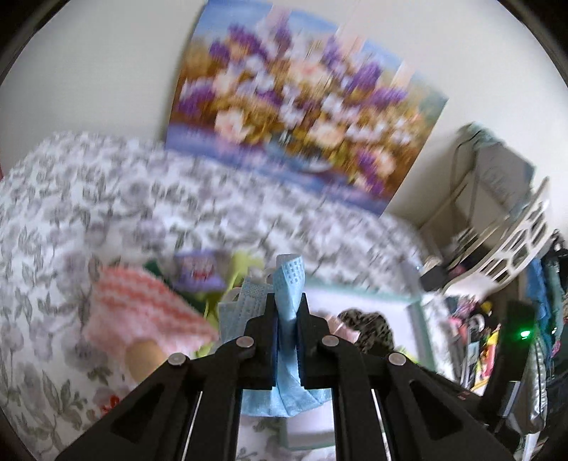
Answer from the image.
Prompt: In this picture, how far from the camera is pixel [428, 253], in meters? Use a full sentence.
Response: Relative to the camera, pixel [428, 253] sits at a depth of 0.59 m.

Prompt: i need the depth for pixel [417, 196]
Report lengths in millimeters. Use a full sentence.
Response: The z-distance from the camera to pixel [417, 196] is 598 mm.

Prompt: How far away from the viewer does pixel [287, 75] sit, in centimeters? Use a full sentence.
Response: Along the camera's viewing axis, pixel [287, 75] is 35 cm out.

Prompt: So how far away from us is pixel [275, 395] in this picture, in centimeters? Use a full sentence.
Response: From the lens, pixel [275, 395] is about 9 cm away.

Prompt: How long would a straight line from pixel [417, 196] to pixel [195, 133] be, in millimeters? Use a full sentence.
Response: The distance separating pixel [417, 196] and pixel [195, 133] is roughly 665 mm.

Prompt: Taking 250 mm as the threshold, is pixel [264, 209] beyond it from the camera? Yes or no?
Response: Yes

